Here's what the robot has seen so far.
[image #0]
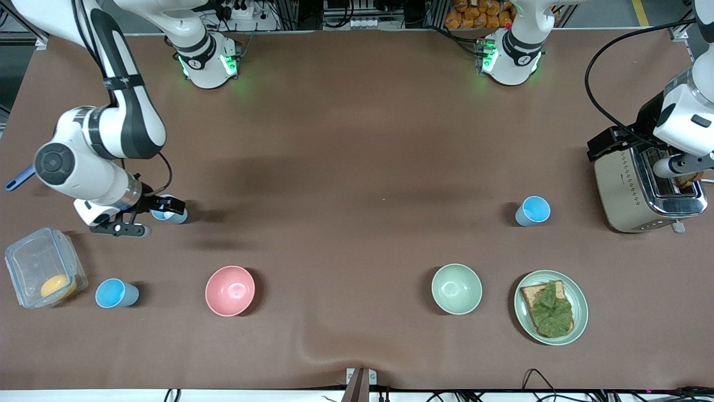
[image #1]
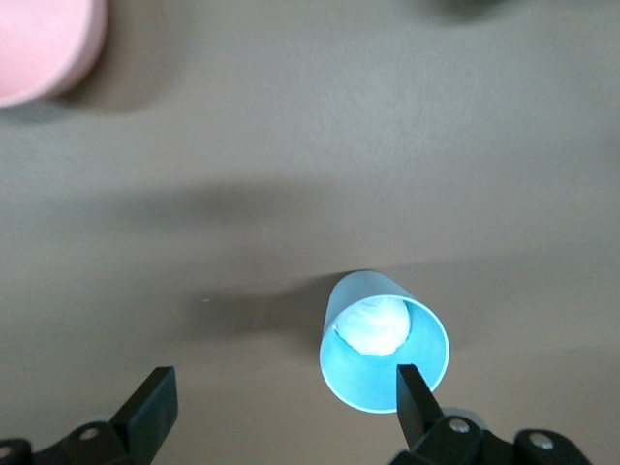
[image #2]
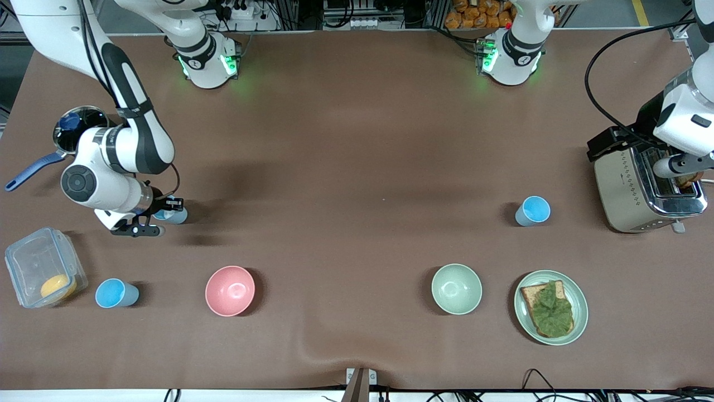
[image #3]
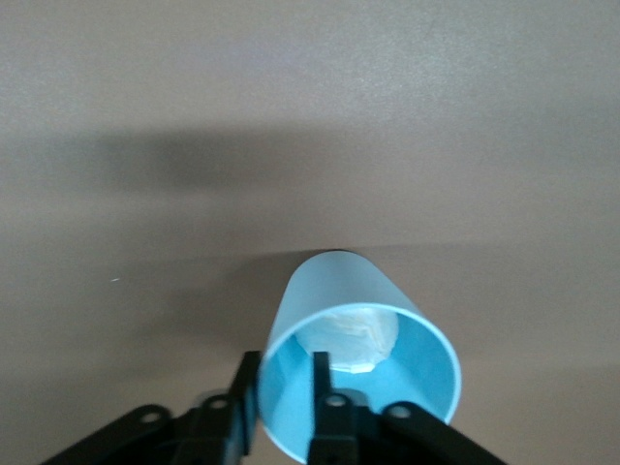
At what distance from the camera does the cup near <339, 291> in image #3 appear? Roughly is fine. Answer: 14cm
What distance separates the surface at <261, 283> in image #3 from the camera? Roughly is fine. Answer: 21cm
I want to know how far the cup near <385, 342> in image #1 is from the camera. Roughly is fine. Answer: 27cm
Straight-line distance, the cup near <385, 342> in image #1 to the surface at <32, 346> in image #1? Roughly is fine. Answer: 28cm
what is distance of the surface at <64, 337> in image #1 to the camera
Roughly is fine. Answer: 30cm
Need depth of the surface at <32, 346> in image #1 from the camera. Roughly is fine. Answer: 30cm
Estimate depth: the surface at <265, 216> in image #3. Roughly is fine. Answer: 20cm
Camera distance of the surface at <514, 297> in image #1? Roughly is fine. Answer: 30cm
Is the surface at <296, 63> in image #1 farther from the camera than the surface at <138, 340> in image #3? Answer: yes
